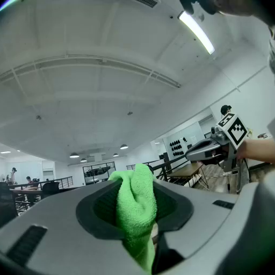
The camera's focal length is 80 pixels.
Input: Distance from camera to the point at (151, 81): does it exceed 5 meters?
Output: No.
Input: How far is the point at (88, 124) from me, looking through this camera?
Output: Approx. 3.79 meters.
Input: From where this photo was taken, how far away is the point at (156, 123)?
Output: Approx. 4.02 meters.
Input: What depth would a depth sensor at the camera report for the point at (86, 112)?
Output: Approx. 3.01 meters.
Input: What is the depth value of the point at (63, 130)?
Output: Approx. 3.32 meters.
